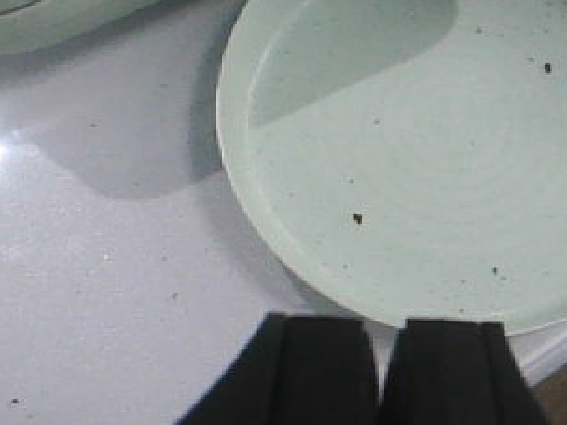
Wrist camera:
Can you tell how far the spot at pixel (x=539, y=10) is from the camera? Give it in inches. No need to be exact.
15

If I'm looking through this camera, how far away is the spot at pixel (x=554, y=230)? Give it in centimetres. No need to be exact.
35

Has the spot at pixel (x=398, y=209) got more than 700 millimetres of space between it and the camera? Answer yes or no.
no

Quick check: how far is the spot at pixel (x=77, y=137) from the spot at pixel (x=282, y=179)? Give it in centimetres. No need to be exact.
8

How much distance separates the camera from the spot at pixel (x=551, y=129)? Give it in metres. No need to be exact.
0.36

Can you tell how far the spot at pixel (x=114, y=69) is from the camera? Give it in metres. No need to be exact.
0.38

